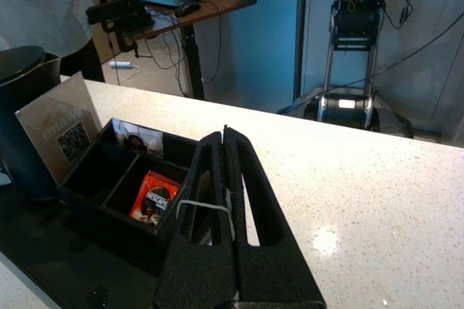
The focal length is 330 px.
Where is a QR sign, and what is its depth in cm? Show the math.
Location: (74, 141)
Edge pixels: (62, 151), (86, 133)
Span in the image = √((86 - 62)² + (151 - 133)²) = 30 px
Actual span ≈ 4.1 cm
Depth = focal length × actual span / span in the image = 330 × 4.1 / 30 = 45.1 cm
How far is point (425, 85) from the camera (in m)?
1.353
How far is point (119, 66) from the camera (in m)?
2.731
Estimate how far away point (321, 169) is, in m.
0.453
